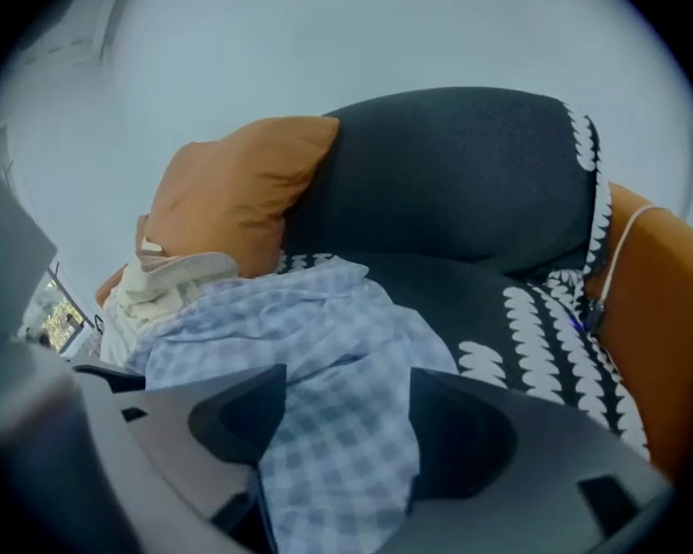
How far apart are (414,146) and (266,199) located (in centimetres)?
22.3

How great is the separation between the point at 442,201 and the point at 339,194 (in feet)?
0.509

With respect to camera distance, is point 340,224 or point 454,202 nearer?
point 454,202

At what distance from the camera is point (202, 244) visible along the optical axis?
0.205 meters

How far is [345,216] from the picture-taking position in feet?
0.915

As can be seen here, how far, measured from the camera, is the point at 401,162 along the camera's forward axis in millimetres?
218

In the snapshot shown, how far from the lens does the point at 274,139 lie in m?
0.213

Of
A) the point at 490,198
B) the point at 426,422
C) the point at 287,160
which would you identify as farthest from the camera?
the point at 287,160

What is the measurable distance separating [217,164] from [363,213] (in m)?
0.246

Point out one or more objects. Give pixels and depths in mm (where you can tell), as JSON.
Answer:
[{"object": "shirt", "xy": [326, 369]}, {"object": "dark backrest", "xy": [455, 172], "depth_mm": 193}]

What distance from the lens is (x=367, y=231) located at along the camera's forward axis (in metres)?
0.274

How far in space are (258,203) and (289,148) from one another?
9.8 centimetres

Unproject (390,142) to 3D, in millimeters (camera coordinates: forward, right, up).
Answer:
(215, 64, 194)

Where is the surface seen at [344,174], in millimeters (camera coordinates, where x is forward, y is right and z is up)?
(256, -3, 161)

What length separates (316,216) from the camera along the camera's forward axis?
298mm

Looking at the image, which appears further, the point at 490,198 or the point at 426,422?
the point at 490,198

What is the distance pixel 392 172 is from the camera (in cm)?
22.7

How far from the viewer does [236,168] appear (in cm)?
20.6
